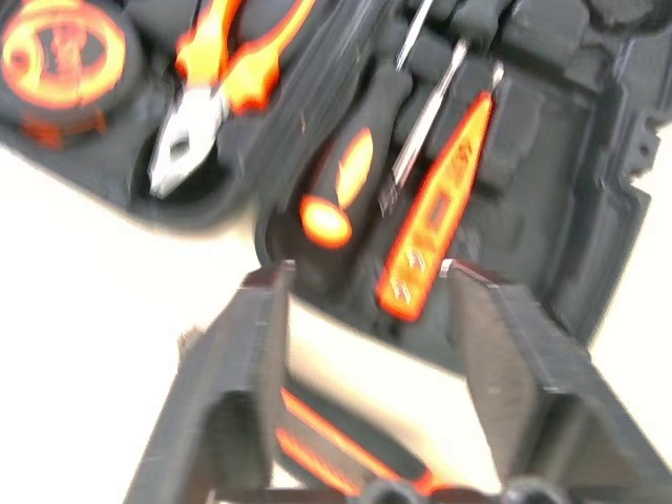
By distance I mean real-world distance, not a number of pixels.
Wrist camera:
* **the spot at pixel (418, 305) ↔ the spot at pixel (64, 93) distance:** 15.7 centimeters
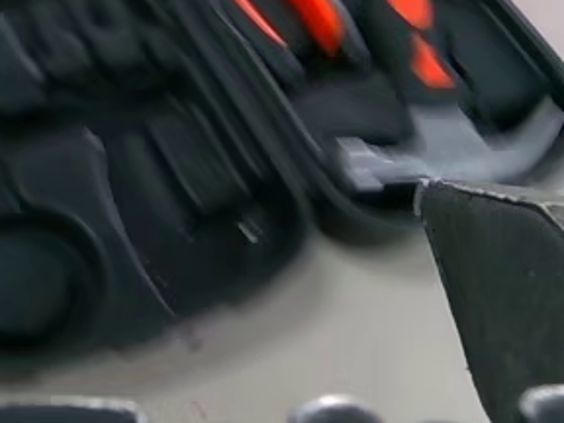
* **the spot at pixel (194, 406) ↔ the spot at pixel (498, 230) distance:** 17.2 centimeters
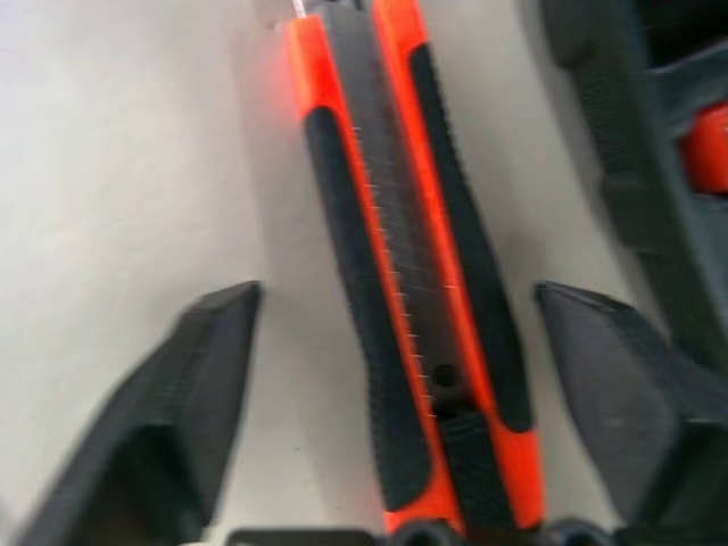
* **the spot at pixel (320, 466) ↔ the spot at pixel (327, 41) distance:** 9.7 centimeters
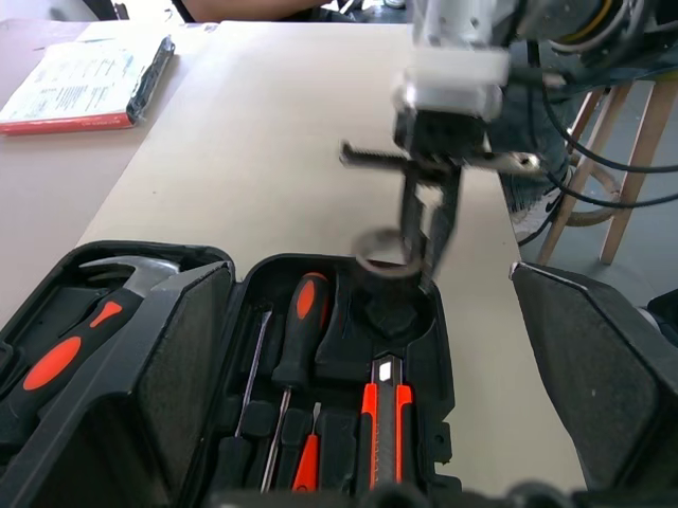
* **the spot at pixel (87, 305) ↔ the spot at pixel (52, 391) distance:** 6.2 centimeters
